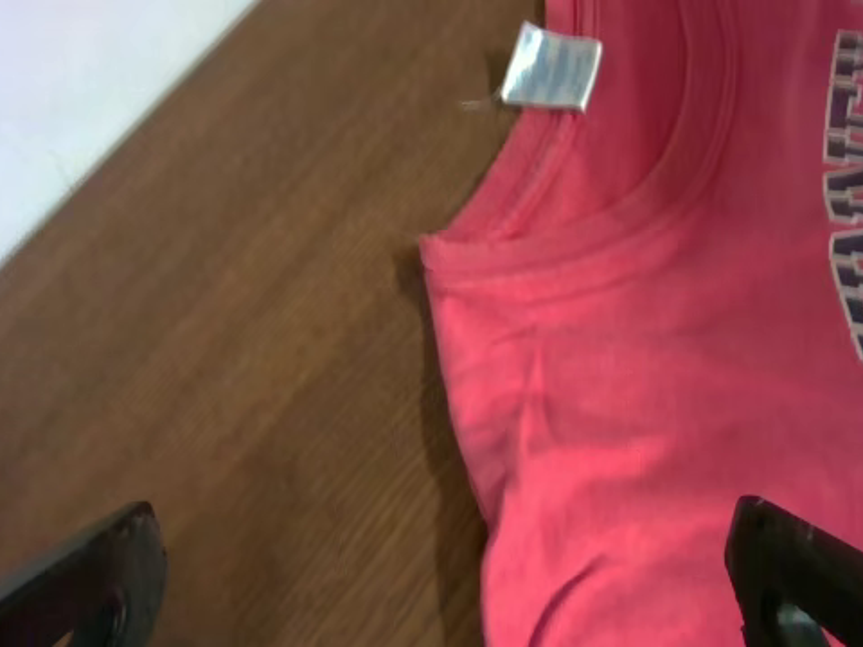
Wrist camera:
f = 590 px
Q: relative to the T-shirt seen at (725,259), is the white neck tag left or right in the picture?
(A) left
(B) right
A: (A)
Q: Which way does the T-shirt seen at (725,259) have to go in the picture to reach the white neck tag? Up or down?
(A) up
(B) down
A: (A)
